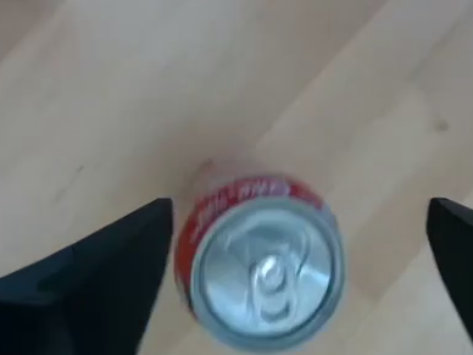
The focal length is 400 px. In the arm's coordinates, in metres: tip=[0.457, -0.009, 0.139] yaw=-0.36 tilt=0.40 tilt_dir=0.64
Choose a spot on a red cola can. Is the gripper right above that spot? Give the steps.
Red cola can: at (260, 262)
Where the gripper would land: (269, 198)
Gap right in the image ~ -0.003 m
Gap up in the image ~ -0.024 m
Image right, in the arm's axes = (cos(yaw), sin(yaw)) = (cos(-0.36), sin(-0.36)) = (0.936, -0.352)
Image up, in the arm's axes = (-sin(yaw), cos(yaw)) = (0.352, 0.936)
Move = gap right * image right + gap up * image up = -0.003 * (0.936, -0.352) + (-0.024) * (0.352, 0.936) = (-0.011, -0.021) m
Target = tip + move = (0.457, -0.009) + (-0.011, -0.021) = (0.446, -0.030) m
Distance to move = sqrt((-0.011)**2 + (-0.021)**2) = 0.024 m
Lined up (within 0.02 m)? 0.024 >= 0.02, so no
